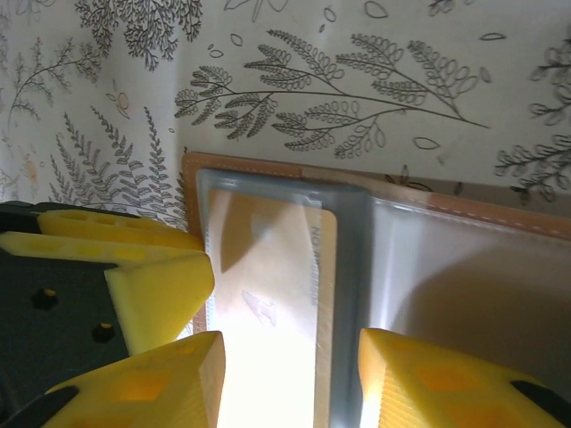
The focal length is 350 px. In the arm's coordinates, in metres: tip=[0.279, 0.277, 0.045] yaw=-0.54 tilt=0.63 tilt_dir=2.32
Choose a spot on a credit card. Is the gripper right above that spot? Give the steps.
Credit card: pixel (268, 268)
Where the gripper would land: (325, 314)
Gap right in the image ≈ -0.022 m
Gap up in the image ≈ 0.010 m
Image right, in the arm's axes = (cos(yaw), sin(yaw)) = (cos(-0.54), sin(-0.54)) = (0.858, -0.514)
Image up, in the arm's axes = (-sin(yaw), cos(yaw)) = (0.514, 0.858)
Move = gap right × image right + gap up × image up = -0.022 × (0.858, -0.514) + 0.010 × (0.514, 0.858) = (-0.014, 0.020) m
New position = tip + move = (0.279, 0.277) + (-0.014, 0.020) = (0.265, 0.297) m
Distance to move = √((-0.014)² + 0.020²) = 0.024 m
Lined up (within 0.02 m)? 0.024 ≥ 0.02, so no
